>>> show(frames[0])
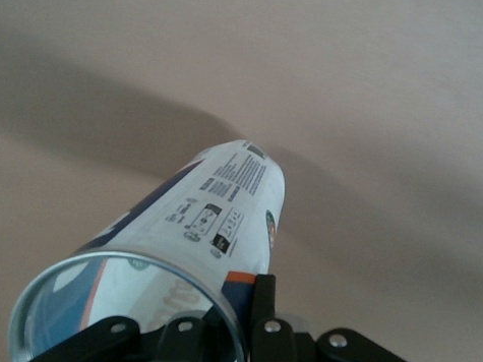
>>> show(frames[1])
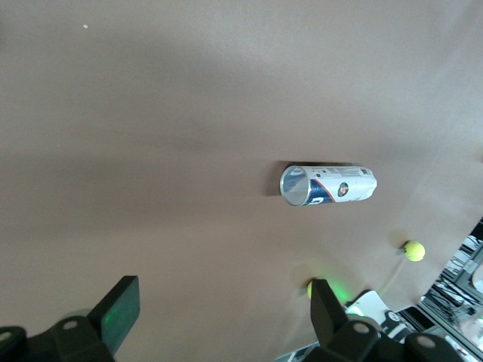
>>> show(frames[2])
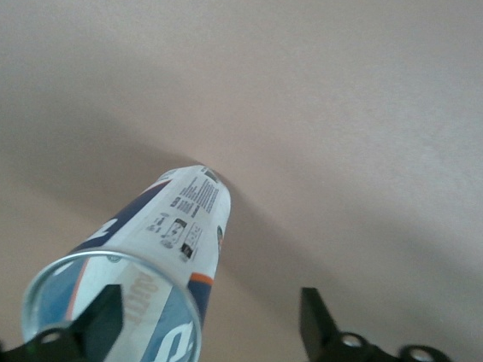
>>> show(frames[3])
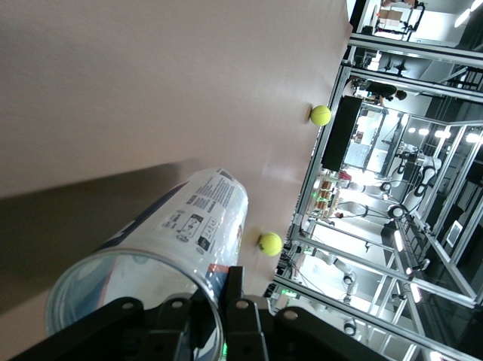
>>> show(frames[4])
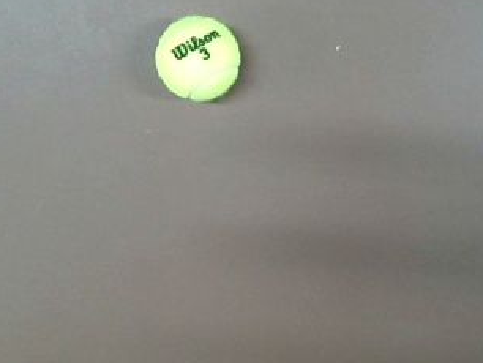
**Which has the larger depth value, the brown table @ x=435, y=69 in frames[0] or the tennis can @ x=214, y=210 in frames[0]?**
The brown table lies farther out.

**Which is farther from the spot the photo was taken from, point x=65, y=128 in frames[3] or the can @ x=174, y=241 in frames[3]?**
Point x=65, y=128 in frames[3], it's more distant.

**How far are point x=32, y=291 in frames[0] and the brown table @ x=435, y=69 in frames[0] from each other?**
Roughly 33.8 centimetres.

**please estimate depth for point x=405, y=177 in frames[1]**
It's about 80.7 centimetres away.

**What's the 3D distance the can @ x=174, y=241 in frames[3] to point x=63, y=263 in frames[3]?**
That's roughly 11.6 centimetres.

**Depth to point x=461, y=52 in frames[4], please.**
Close to 54.4 centimetres.

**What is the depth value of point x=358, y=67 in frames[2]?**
Around 30.2 centimetres.

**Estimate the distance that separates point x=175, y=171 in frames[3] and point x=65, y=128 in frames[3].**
Around 14.0 centimetres, point to point.

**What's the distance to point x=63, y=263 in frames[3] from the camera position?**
Looks like 20.5 centimetres.

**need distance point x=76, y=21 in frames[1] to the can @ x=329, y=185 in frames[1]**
Close to 43.6 centimetres.

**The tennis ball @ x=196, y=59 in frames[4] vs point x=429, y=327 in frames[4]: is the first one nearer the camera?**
Yes.

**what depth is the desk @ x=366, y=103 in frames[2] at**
About 30.8 centimetres.

